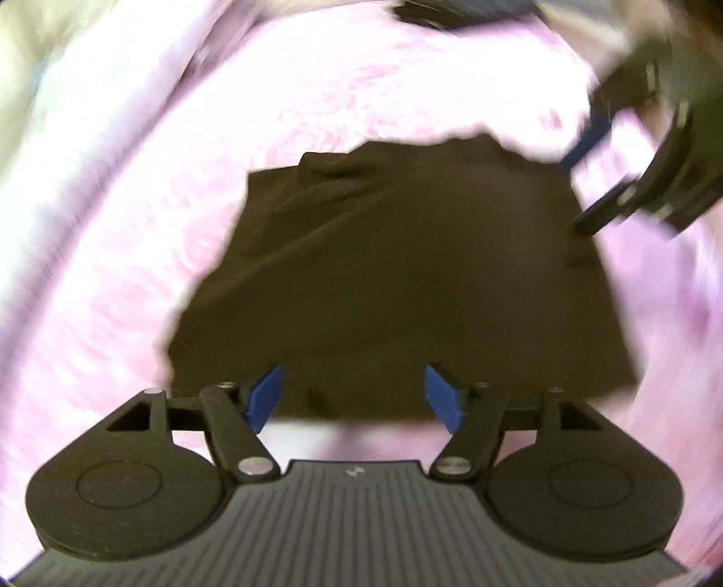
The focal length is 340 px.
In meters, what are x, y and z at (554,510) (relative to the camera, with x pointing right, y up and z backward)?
(0.036, -0.039, -0.046)

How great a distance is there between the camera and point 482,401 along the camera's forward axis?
0.091m

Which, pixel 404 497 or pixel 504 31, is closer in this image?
pixel 404 497

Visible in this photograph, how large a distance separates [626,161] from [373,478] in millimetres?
434

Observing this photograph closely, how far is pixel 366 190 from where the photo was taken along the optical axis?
0.909ft

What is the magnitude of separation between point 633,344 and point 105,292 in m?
0.530

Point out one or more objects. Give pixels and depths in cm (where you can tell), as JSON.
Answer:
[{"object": "pink fuzzy blanket", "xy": [113, 280], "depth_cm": 33.1}, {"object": "dark brown garment", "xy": [398, 280]}]

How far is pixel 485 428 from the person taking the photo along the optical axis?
3.02 inches

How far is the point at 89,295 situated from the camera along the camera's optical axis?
328 mm

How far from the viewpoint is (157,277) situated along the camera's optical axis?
1.032ft

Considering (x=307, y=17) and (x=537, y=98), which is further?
(x=307, y=17)

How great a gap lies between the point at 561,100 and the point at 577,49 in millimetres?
312

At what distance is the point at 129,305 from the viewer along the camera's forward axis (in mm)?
304

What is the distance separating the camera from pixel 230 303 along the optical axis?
0.769 ft

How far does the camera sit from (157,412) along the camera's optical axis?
0.260ft

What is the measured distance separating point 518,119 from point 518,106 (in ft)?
0.114

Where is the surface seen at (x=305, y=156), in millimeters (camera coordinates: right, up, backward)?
(-55, 146, -321)

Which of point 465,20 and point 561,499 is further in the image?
point 465,20
